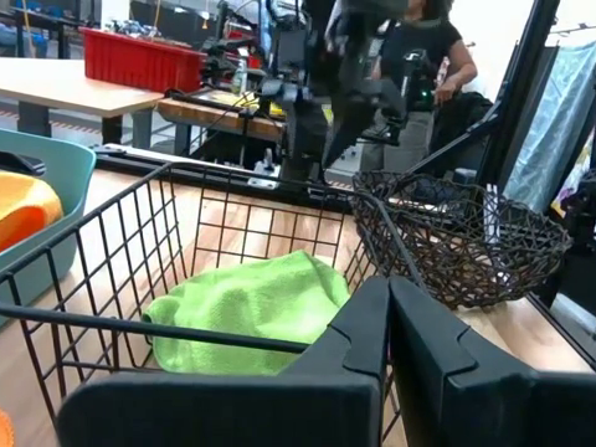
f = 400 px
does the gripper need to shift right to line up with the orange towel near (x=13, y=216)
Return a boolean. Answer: false
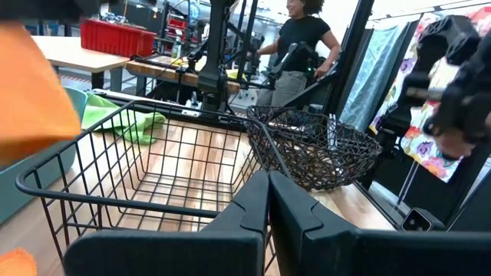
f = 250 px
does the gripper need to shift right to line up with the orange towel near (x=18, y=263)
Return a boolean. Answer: false
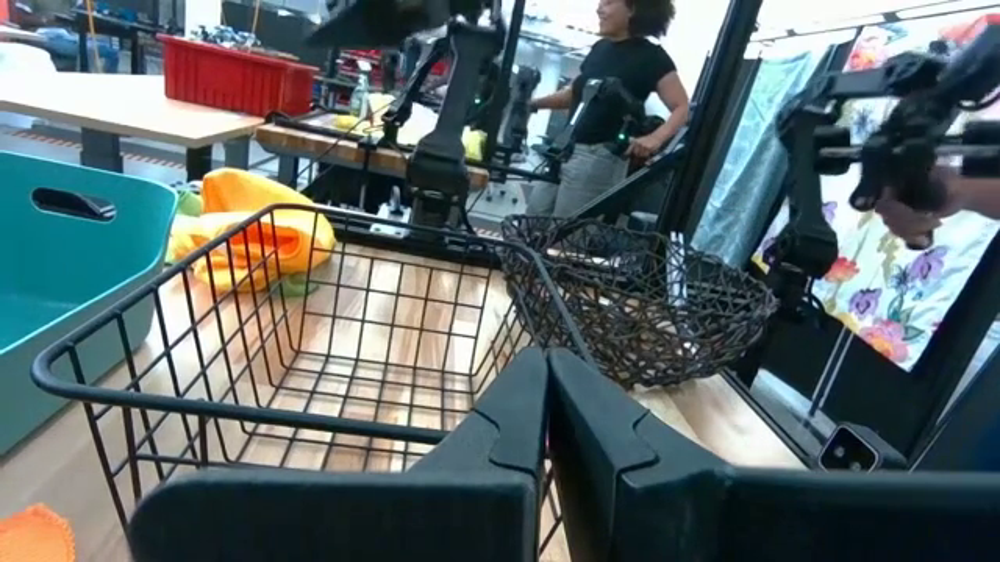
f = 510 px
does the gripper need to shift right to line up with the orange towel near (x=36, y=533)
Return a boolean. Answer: false
